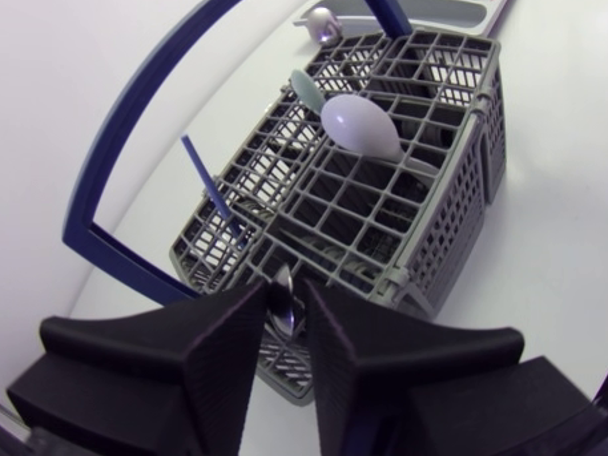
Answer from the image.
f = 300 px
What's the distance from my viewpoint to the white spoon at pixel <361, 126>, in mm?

Close to 118mm.

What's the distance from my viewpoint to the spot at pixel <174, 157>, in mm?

Close to 578mm.

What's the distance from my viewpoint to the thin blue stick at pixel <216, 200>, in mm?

Close to 166mm.

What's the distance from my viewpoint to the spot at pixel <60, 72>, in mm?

Close to 400mm.

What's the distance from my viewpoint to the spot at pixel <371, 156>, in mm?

Close to 135mm.

